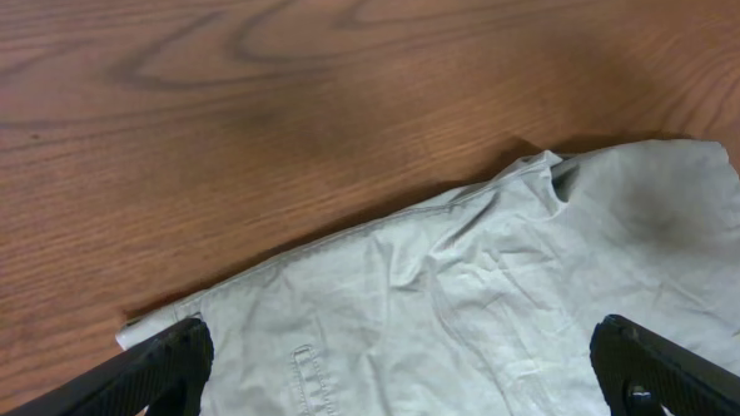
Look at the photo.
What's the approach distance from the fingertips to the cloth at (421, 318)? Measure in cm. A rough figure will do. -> 17
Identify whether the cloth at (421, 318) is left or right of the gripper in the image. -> right
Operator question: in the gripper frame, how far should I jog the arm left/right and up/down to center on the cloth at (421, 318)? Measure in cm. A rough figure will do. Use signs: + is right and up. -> (1, -15)
